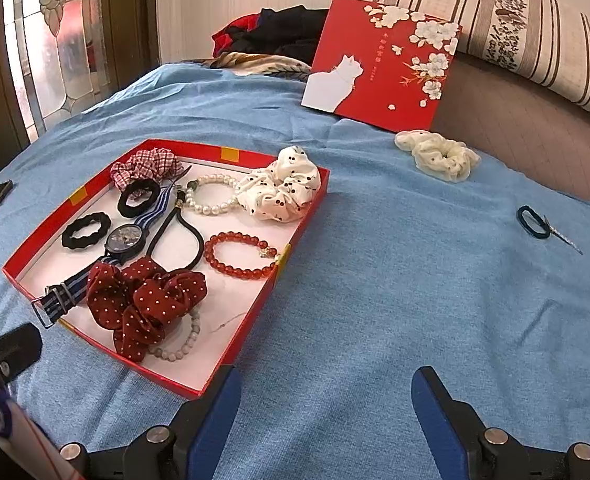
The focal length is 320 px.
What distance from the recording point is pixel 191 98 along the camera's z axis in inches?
23.77

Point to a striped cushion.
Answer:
(567, 44)

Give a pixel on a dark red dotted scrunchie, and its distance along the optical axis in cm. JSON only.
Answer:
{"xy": [142, 302], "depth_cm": 18.8}

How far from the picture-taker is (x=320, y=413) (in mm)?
183

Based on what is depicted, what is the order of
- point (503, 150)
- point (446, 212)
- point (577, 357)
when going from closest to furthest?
point (577, 357)
point (446, 212)
point (503, 150)

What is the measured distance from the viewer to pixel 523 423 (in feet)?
0.552

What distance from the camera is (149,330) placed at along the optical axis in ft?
0.621

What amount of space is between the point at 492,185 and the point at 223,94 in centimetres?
52.3

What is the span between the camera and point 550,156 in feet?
1.537

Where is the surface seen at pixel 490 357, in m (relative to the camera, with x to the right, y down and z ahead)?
(0.158, 0.092, 0.214)

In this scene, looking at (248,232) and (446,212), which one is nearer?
(248,232)

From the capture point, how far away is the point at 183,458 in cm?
6.1

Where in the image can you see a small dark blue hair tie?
(533, 221)

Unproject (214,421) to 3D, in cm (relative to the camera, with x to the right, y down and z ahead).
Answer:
(-2.4, 5.1, 8.0)

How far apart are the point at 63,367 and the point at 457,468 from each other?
0.269m

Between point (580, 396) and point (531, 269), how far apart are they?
0.513ft

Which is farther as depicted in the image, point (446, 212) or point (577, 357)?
point (446, 212)

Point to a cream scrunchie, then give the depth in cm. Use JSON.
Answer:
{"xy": [435, 152], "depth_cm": 41.5}

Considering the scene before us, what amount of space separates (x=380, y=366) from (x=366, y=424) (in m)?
0.045

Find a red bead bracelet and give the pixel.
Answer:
(239, 254)

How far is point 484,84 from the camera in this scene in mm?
486

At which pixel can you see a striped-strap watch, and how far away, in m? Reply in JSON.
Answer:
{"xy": [124, 239], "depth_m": 0.272}

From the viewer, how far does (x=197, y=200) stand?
1.101 ft
